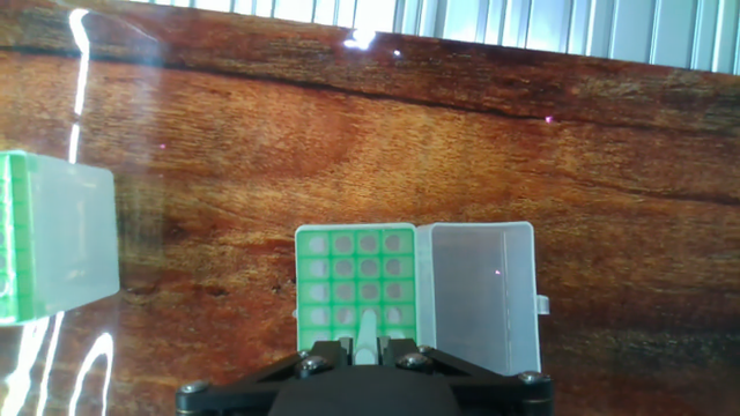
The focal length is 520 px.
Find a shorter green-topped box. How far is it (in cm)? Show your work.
Position in the image: (58, 198)
Edge pixels: (59, 160), (59, 311)
Apparent span = 311 - 160 = 151 px
True span ~ 11.9 cm
Distance = focal length * true span / apparent span = 520 * 11.9 / 151 = 41.0 cm
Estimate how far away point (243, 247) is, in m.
0.50
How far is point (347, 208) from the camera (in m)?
0.50
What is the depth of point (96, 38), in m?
0.51
